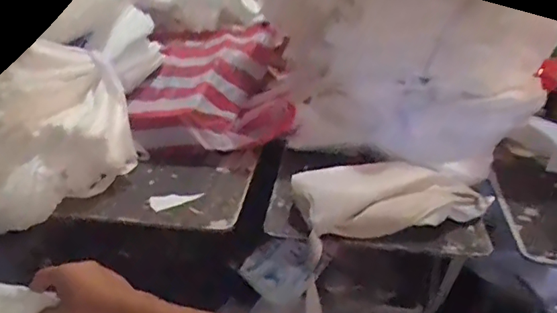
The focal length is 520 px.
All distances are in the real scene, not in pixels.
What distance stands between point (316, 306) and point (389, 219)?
0.225 metres

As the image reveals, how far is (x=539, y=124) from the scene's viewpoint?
122.7 cm

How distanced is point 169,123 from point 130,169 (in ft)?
0.413

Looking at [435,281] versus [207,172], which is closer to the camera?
[207,172]

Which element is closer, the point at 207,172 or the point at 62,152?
the point at 62,152

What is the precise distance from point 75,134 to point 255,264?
52.0cm

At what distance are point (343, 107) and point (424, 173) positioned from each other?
9.99 inches

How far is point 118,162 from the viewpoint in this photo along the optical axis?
1.021 meters

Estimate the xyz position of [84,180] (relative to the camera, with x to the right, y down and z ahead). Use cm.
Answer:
(-36.7, 4.5, 97.8)

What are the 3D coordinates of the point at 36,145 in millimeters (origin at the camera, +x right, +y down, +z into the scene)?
(-435, -20, 929)

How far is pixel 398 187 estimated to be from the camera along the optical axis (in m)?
1.017

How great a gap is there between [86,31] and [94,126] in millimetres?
192

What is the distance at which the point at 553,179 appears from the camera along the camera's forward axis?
3.857 feet

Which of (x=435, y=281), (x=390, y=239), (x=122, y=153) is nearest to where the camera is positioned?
(x=390, y=239)

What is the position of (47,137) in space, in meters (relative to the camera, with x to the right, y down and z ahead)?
(-0.413, -0.034, 0.926)

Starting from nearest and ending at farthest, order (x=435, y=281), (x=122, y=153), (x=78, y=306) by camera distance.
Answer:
(x=78, y=306) → (x=122, y=153) → (x=435, y=281)

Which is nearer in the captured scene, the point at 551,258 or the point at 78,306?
the point at 78,306

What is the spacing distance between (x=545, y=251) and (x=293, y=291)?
22.00 inches

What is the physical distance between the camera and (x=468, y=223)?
97.4 centimetres

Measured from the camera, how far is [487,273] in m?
1.334

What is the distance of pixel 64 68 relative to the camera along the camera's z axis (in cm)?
100.4

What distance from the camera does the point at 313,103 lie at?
1.184 meters

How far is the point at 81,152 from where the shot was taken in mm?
947
